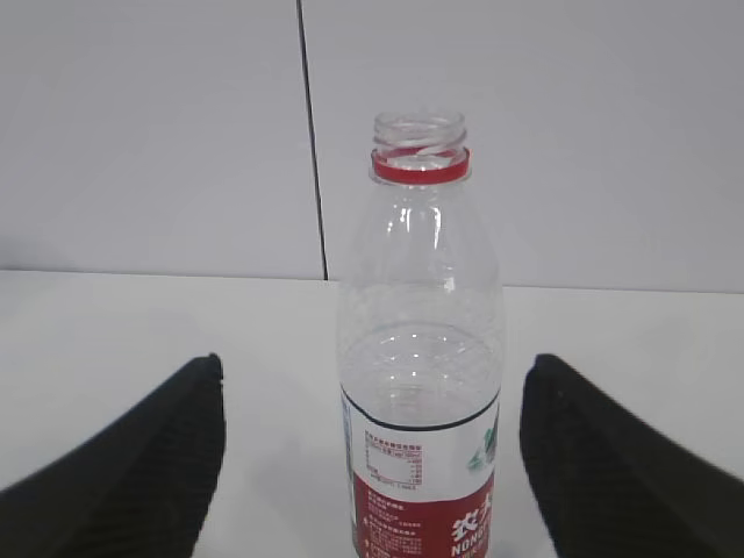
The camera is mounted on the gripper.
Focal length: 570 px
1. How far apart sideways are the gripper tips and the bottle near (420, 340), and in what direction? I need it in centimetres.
right by 1.8
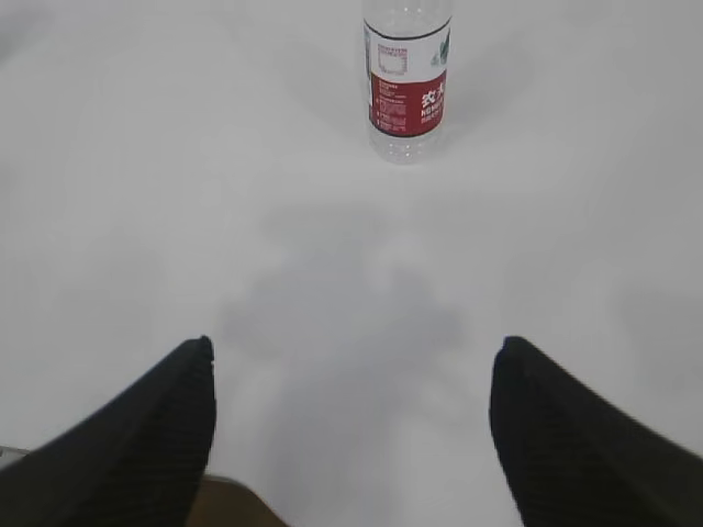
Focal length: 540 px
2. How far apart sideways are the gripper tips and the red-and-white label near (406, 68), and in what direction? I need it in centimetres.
right by 4.7
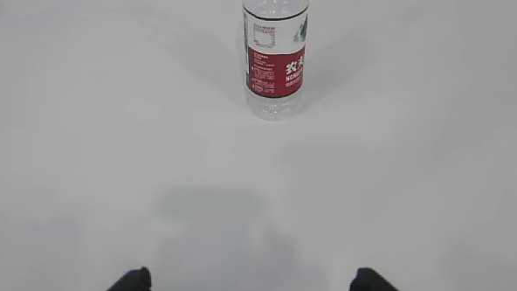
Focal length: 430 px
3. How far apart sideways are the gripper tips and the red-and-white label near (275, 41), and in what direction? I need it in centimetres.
right by 3.3
